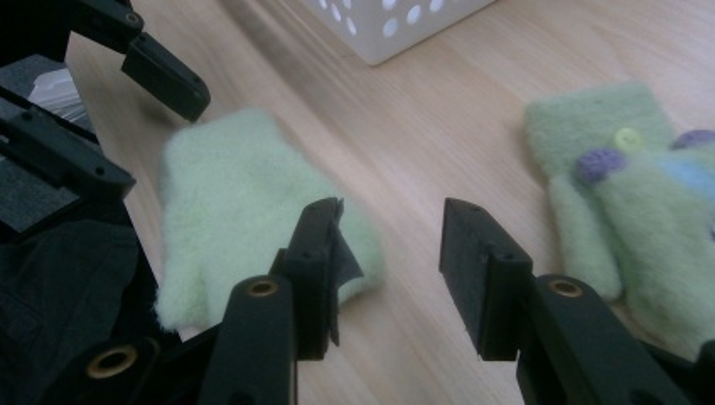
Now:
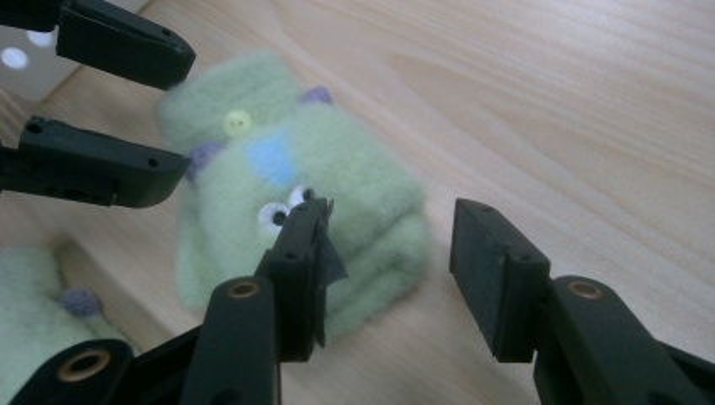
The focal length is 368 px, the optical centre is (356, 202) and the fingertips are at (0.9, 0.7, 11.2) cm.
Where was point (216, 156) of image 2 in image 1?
[629, 163]
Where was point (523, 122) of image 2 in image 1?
out of view
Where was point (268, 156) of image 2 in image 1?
[697, 178]
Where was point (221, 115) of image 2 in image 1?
[613, 129]
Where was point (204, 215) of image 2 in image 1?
[634, 212]
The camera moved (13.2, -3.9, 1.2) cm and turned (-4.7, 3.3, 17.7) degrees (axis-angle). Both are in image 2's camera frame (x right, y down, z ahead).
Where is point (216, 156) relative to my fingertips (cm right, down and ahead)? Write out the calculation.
Same point in image 1: (629, 163)
Lens distortion: small
Without the rotation = (629, 163) rotated by (4.7, -3.3, -17.7) degrees = (574, 58)
Shift in x = 574 - 216 = 358 px
Pixels from centre = 574 - 356 = 218 px
Depth = (focal length * move right - pixels from centre * move ahead) / shift = (368 * 13.2 - 218 * 1.2) / 358 = (4857.6 - 261.6) / 358 = 4596 / 358 = 12.8 cm
Right of the camera = (x - centre x) * depth / focal length = (216 - 356) * 12.8 / 368 = -4.9 cm
Down from the camera = (y - centre y) * depth / focal length = (156 - 202) * 12.8 / 368 = -1.6 cm
Offset = (right, down, depth) - fingertips = (-4.9, -1.6, 12.8) - (0.9, 0.7, 11.2) = (-5.8, -2.3, 1.6) cm
Between the fingers? no
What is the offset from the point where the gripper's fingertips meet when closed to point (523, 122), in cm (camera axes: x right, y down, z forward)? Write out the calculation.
Same point in image 1: out of view, so can't triangulate
Estimated depth: about 13.7 cm
Right of the camera = (x - centre x) * depth / focal length = (523 - 356) * 13.7 / 368 = 6.2 cm
Down from the camera = (y - centre y) * depth / focal length = (122 - 202) * 13.7 / 368 = -3.0 cm
Offset = (right, down, depth) - fingertips = (6.2, -3.0, 13.7) - (0.9, 0.7, 11.2) = (5.3, -3.7, 2.5) cm
Between the fingers? no
